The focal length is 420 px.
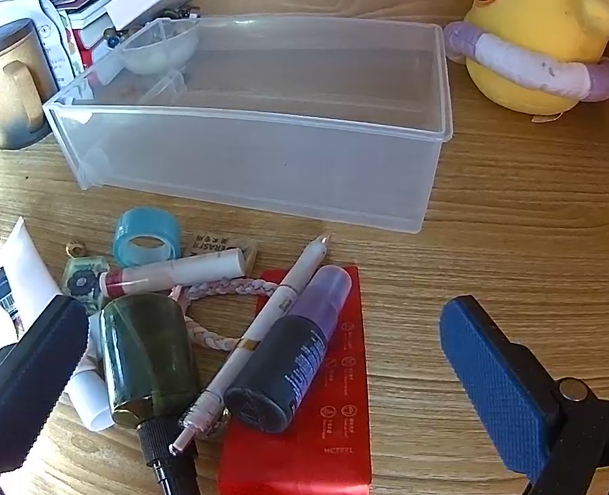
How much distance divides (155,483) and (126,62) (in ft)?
1.02

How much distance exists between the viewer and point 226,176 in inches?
9.87

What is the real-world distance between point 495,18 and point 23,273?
0.37 m

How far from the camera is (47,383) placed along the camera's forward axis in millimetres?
77

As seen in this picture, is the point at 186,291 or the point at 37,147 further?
the point at 37,147

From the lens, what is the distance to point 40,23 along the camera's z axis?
312 mm

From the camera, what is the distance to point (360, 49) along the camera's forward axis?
0.31 m

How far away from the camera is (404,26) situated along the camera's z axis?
29.0 cm

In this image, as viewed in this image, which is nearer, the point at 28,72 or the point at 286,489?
the point at 286,489

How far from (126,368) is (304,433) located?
75mm

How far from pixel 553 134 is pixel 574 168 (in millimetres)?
45

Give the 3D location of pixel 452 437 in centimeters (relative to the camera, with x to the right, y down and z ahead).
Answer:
(6.7, 8.6, 16.6)

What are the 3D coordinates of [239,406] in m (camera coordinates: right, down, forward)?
(-0.023, 0.060, 0.148)

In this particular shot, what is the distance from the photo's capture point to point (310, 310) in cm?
18.2

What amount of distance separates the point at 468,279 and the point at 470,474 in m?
0.11

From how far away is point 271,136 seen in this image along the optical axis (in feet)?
0.71

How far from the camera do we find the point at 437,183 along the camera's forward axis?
0.27 meters

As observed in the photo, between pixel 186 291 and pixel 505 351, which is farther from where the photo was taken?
pixel 186 291

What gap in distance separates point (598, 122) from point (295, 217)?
0.30m

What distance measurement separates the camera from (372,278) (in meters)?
0.23

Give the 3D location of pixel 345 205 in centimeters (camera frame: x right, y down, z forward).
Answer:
(2.4, -2.4, 24.4)

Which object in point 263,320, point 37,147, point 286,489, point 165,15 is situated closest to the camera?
point 286,489

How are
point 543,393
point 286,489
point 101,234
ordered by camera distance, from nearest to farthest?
point 543,393, point 286,489, point 101,234
